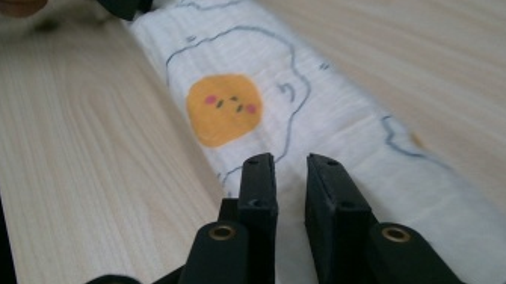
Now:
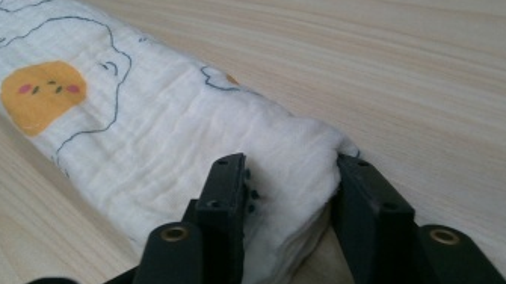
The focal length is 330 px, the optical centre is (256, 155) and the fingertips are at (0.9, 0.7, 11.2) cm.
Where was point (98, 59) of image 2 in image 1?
[277, 80]
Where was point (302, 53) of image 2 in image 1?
out of view
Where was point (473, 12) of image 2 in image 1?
out of view
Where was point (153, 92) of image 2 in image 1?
[326, 133]
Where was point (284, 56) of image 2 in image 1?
[482, 122]
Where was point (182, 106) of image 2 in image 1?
[354, 159]
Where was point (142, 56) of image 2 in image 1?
[321, 87]
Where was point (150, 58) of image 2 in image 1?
[329, 90]
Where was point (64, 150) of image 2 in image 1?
[235, 171]
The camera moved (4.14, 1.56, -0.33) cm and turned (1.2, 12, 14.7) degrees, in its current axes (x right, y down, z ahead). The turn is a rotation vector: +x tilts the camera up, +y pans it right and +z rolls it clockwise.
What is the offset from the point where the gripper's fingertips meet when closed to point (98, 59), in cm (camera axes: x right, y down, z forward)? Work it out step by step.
Match in image 1: (277, 80)
Lens distortion: small
Corrected for the turn = (277, 80) rotated by (-1.2, -12, -14.7) degrees = (189, 92)
Disparity in x = 189 - 98 = 91 px
Pixels from centre = 189 - 256 = -67 px
Depth = (focal length * move right - pixels from centre * move ahead) / disparity = (330 * 4.14 - (-67) * (-0.33)) / 91 = (1366.2 - 22.11) / 91 = 1344.09 / 91 = 14.8 cm
Right of the camera = (x - centre x) * depth / focal length = (98 - 256) * 14.8 / 330 = -7.1 cm
Down from the camera = (y - centre y) * depth / focal length = (59 - 155) * 14.8 / 330 = -4.3 cm
Offset = (right, down, depth) - fingertips = (-7.1, -4.3, 14.8) - (0.9, 0.7, 11.2) = (-8.0, -5.0, 3.6) cm
Would the fingertips close on that exact spot? no
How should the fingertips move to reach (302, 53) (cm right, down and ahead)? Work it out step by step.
Match in image 1: out of view, so can't triangulate
Estimated depth: about 15.2 cm
Right of the camera = (x - centre x) * depth / focal length = (302 - 256) * 15.2 / 330 = 2.1 cm
Down from the camera = (y - centre y) * depth / focal length = (53 - 155) * 15.2 / 330 = -4.7 cm
Offset = (right, down, depth) - fingertips = (2.1, -4.7, 15.2) - (0.9, 0.7, 11.2) = (1.2, -5.4, 4.0) cm
Would the fingertips close on that exact spot? no
